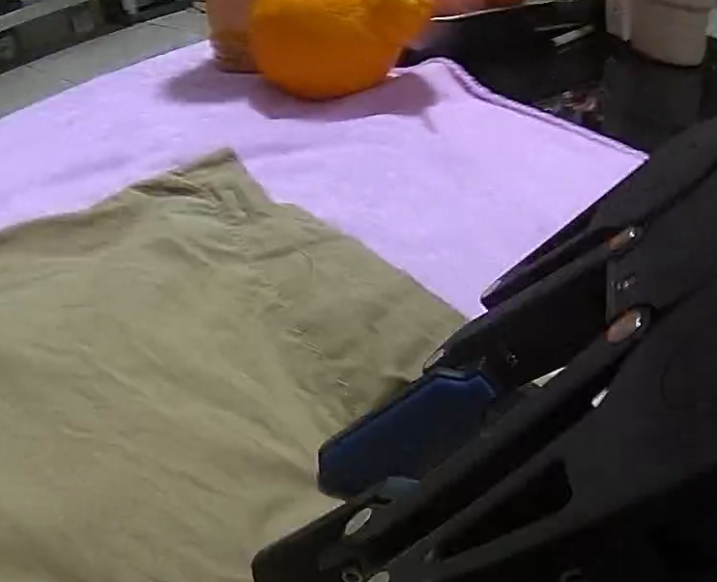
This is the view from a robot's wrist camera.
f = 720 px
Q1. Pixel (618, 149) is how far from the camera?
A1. approximately 398 mm

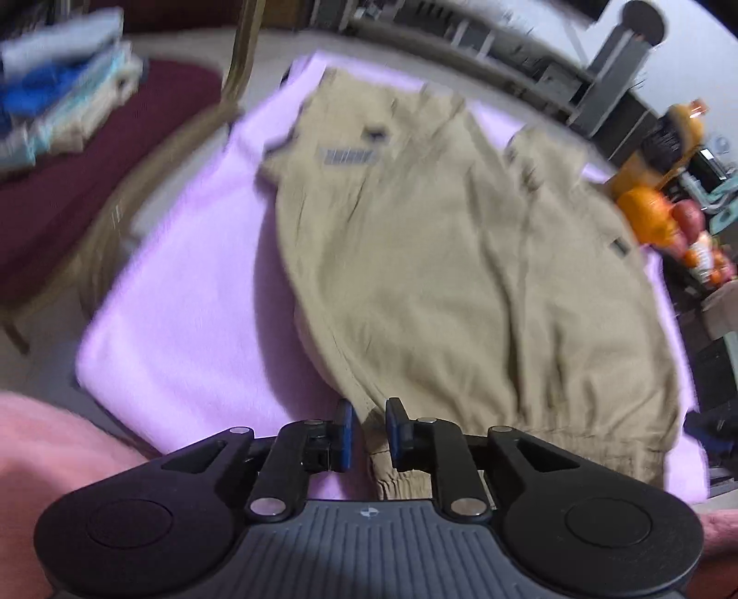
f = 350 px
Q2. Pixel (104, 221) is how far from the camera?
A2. approximately 197 mm

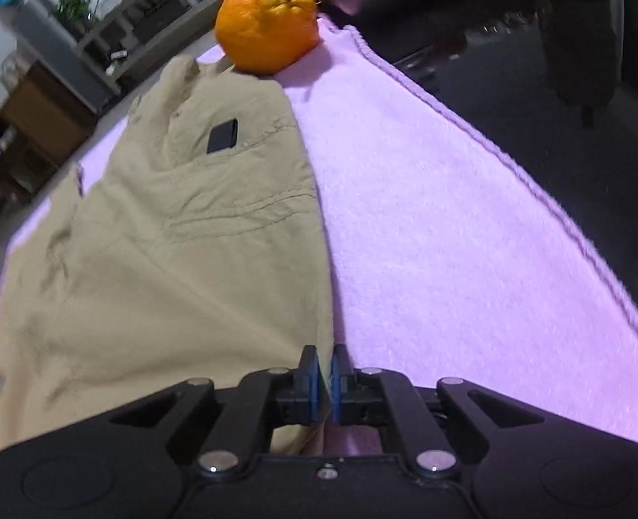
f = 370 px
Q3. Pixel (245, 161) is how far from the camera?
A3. approximately 236 mm

